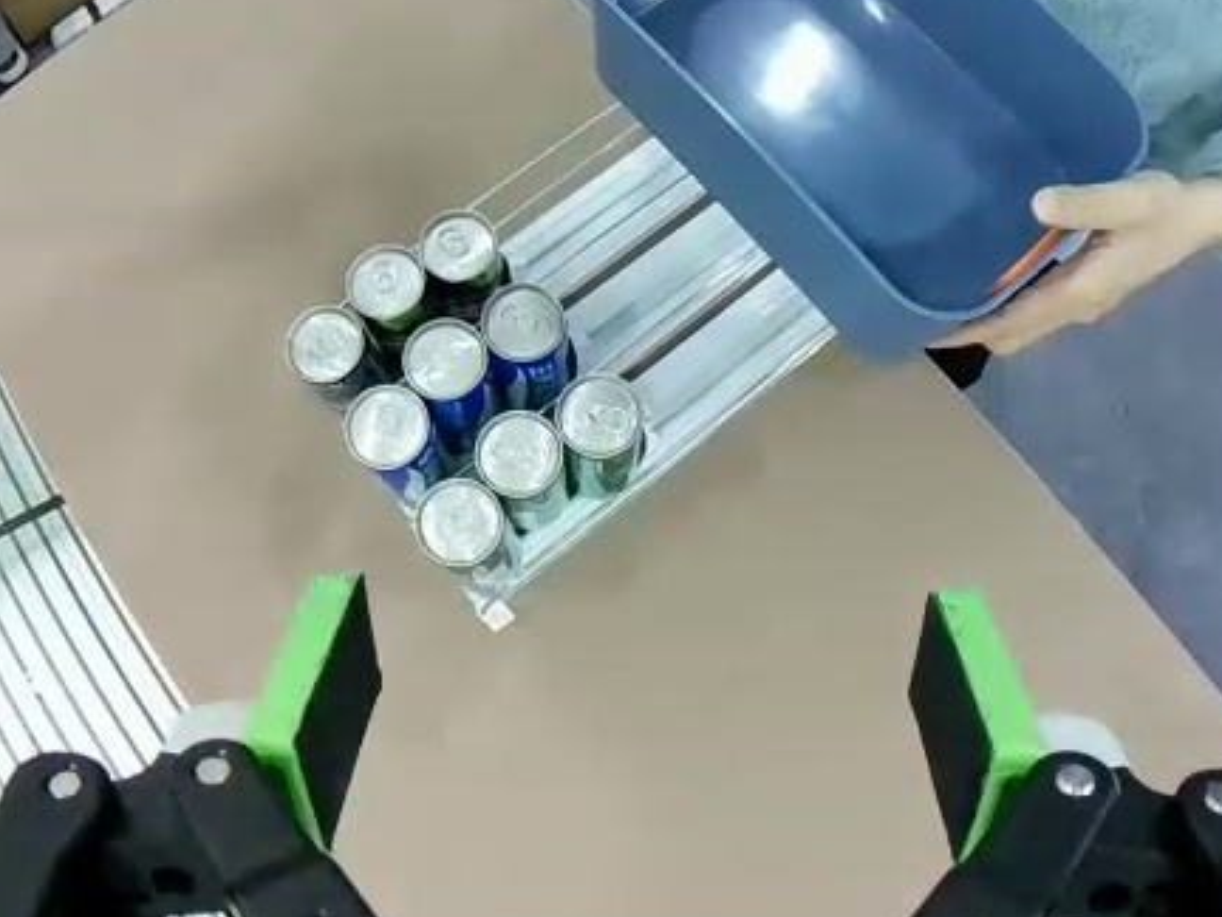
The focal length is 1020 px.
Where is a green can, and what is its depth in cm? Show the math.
Location: (595, 411)
Edges: (564, 444), (644, 426)
Apparent span = √((644 - 564)² + (444 - 426)²) = 82 px
True span ≈ 4.8 cm
Depth = focal length × true span / apparent span = 1020 × 4.8 / 82 = 59.7 cm
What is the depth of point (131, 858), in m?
0.08
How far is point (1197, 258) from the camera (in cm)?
177.6
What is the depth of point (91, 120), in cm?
82.7
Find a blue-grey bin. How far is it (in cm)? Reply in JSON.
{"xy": [861, 86], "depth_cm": 59.5}
